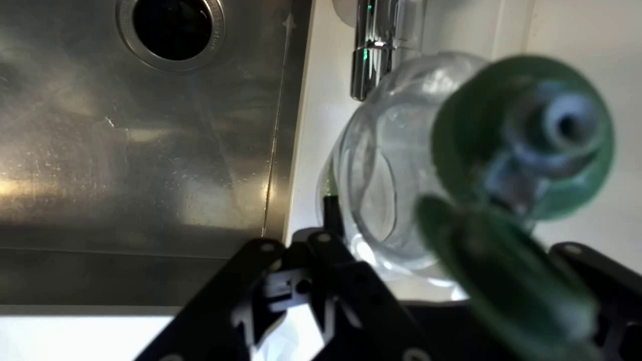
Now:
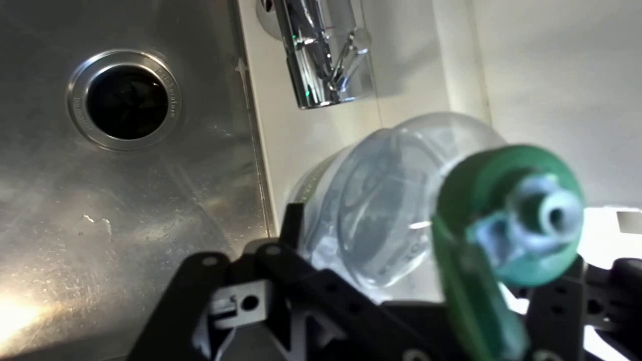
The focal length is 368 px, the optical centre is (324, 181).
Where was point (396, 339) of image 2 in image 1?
on the gripper
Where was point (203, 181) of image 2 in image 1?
[224, 119]
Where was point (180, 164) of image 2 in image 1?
[207, 97]
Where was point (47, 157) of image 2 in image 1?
[84, 52]
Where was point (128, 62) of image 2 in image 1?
out of view
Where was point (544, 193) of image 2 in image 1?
moved
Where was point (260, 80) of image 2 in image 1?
[317, 54]
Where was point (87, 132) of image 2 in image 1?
[127, 39]
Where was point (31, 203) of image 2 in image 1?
[59, 92]
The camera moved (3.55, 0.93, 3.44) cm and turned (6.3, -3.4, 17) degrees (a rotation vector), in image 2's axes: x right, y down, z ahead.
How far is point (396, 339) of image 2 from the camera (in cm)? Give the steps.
Match in image 1: it moves with the camera, so can't triangulate
Estimated depth ≈ 7.3 cm
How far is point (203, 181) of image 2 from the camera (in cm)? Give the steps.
Match in image 1: (224, 119)
Lens distortion: small
Without the rotation = (224, 119) rotated by (-6.3, 3.4, -17) degrees = (240, 188)
Parallax in x = 240 - 203 = 37 px
Pixels from centre = 240 - 324 = -84 px
Depth = (focal length * move right - pixels from centre * move ahead) / parallax = (368 * 3.55 - (-84) * 3.44) / 37 = (1306.4 - (-288.96)) / 37 = 1595.36 / 37 = 43.1 cm
